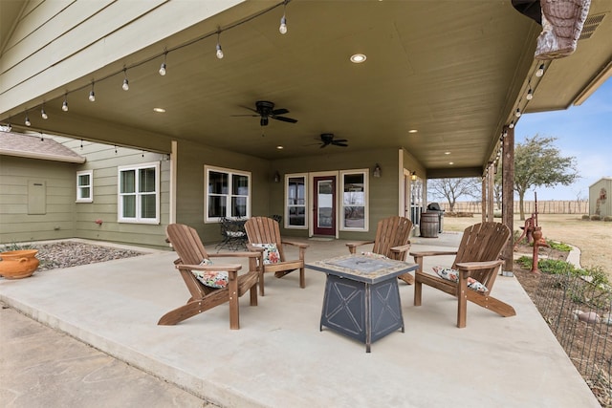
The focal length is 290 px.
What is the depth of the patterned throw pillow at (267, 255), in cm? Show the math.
Endpoints: (252, 245), (276, 245)
Real span ≈ 32.9 cm
Apparent span = 276 − 252 = 24 px
Distance from the camera = focal length × real span ÷ apparent span = 290 × 32.9 ÷ 24 = 397.5 cm
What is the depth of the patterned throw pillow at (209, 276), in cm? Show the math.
Endpoints: (199, 263), (227, 283)
Real span ≈ 31.8 cm
Apparent span = √((227 − 199)² + (283 − 263)²) = 34 px
Distance from the camera = focal length × real span ÷ apparent span = 290 × 31.8 ÷ 34 = 271.2 cm
